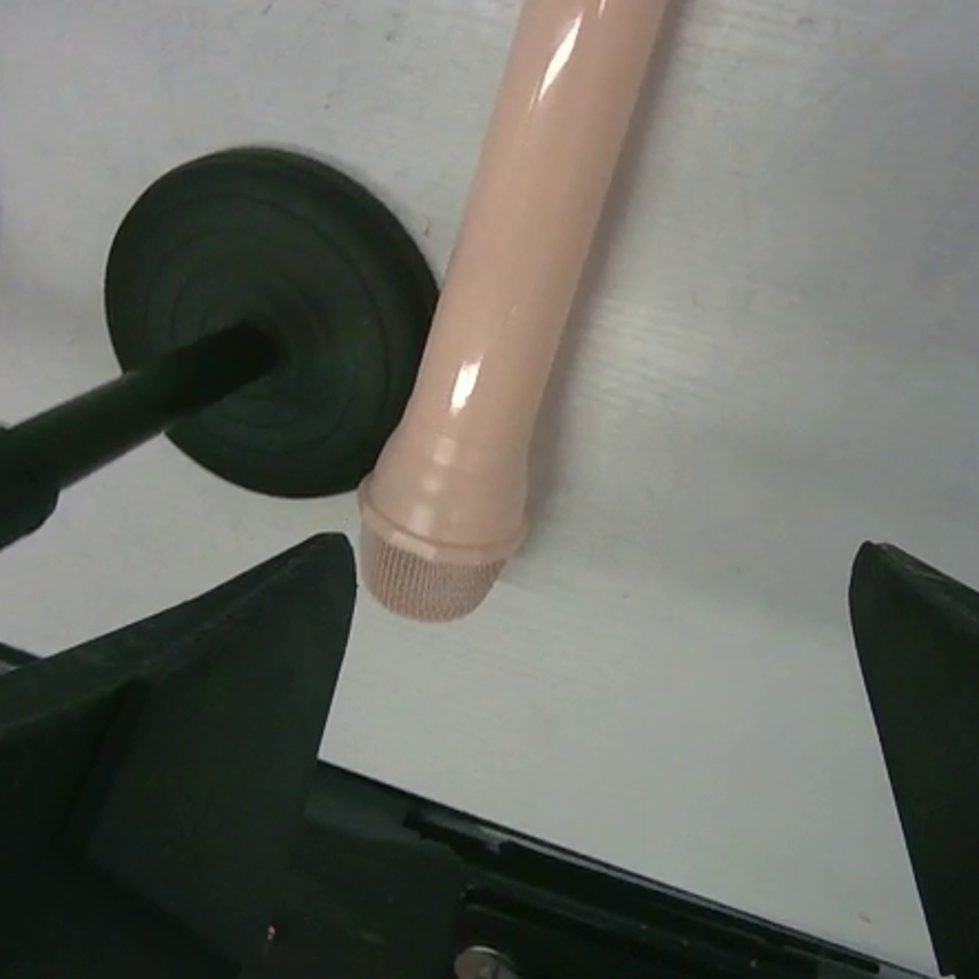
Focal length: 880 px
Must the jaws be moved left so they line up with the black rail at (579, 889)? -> Yep.
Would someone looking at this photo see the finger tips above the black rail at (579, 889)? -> Yep.
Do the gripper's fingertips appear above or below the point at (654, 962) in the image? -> Above.
